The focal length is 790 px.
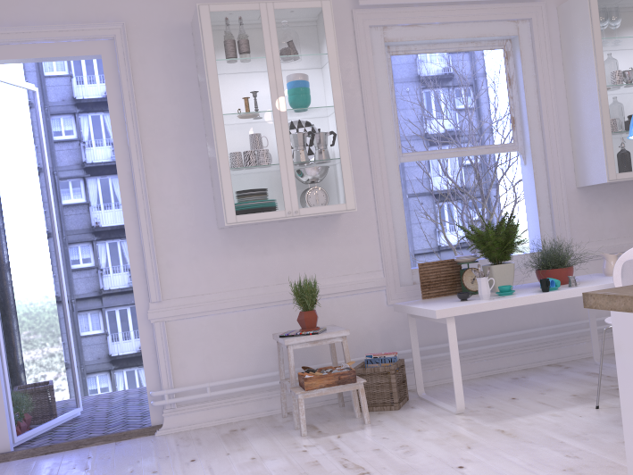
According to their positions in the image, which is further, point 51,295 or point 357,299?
point 51,295

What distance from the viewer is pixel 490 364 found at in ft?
18.1

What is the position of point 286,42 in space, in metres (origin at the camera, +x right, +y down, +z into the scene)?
(-0.18, -1.18, 4.85)

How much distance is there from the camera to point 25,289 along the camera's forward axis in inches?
213

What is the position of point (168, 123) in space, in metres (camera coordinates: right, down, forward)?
(-0.93, -0.71, 5.07)

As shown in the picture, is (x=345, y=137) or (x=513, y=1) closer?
(x=345, y=137)

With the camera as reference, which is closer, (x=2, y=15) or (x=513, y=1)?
(x=2, y=15)

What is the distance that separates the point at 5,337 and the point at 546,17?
429cm

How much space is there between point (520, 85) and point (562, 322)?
1.76m

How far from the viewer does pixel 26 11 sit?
4.90 metres

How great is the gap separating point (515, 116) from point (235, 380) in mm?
2767

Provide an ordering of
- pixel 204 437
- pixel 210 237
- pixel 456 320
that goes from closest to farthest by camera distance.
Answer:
pixel 204 437
pixel 210 237
pixel 456 320

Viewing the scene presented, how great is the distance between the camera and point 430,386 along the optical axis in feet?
17.5

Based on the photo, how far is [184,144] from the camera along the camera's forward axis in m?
5.09

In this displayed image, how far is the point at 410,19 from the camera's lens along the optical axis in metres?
5.46

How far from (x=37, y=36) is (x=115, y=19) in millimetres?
468

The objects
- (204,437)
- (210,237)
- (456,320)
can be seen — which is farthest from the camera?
(456,320)

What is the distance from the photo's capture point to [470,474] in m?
3.35

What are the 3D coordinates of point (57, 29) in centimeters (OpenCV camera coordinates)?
(-155, -125, 491)

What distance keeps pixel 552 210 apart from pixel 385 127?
1383mm

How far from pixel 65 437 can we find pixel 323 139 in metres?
2.58

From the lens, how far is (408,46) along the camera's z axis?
18.4 ft

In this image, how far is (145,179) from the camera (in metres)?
4.97
